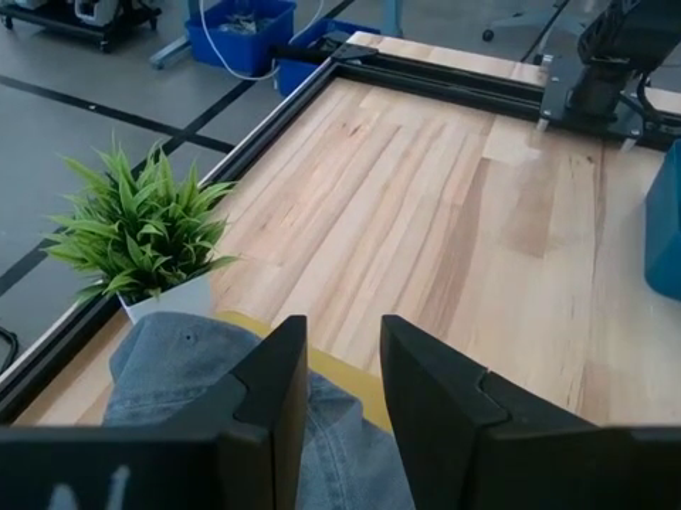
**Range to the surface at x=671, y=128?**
The surface at x=671, y=128 sits about 658 mm away.

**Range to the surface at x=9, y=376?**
The surface at x=9, y=376 sits about 328 mm away.

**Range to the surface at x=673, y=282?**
The surface at x=673, y=282 sits about 457 mm away.

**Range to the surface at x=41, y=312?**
The surface at x=41, y=312 sits about 1442 mm away.

